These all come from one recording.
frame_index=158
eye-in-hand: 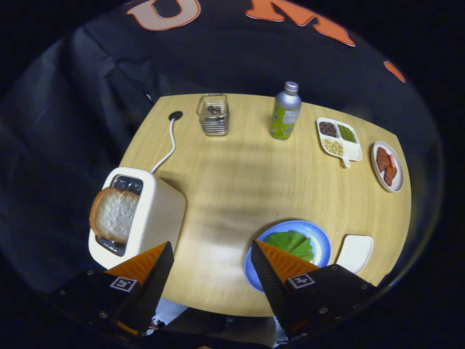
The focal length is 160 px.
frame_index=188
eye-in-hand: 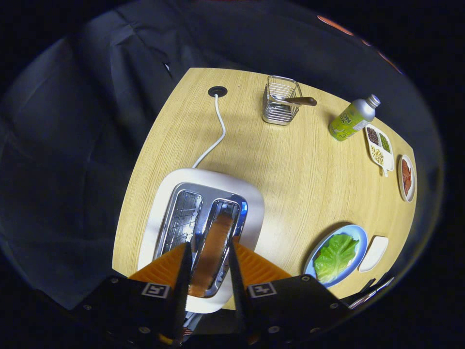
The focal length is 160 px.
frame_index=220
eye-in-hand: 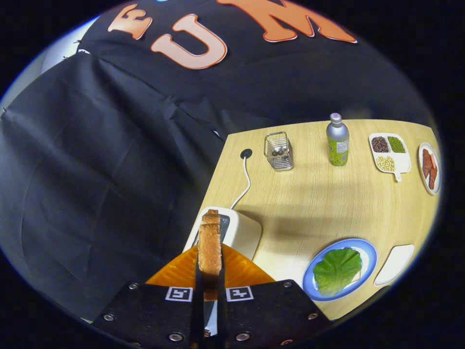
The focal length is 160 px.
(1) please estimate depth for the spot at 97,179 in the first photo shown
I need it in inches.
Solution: The spot at 97,179 in the first photo shown lies at roughly 24 in from the camera.
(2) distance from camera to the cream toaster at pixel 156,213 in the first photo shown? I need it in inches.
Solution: The picture puts the cream toaster at pixel 156,213 in the first photo shown at a depth of 9 in.
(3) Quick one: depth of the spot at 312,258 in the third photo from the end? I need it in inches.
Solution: The depth of the spot at 312,258 in the third photo from the end is 11 in.
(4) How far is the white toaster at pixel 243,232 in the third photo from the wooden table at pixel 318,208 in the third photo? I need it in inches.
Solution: Taking depth into account, the white toaster at pixel 243,232 in the third photo and the wooden table at pixel 318,208 in the third photo are 9 in apart.
